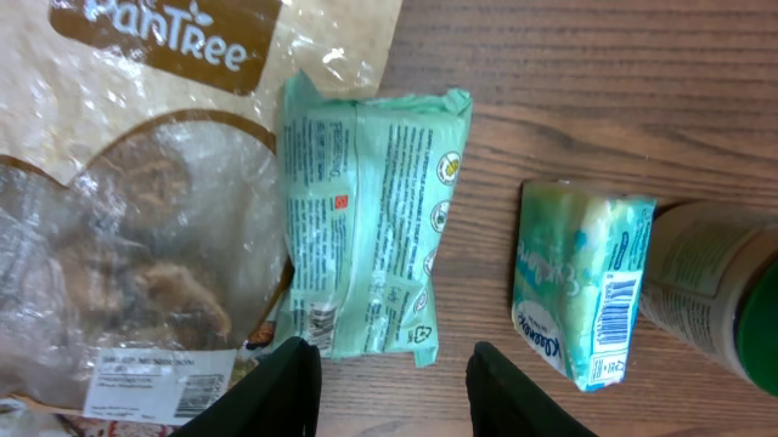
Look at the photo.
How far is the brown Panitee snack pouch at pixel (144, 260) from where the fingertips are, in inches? approx. 4.2 inches
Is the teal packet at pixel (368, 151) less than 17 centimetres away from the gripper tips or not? yes
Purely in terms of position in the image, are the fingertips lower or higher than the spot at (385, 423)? higher
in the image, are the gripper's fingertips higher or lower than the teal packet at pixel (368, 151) lower
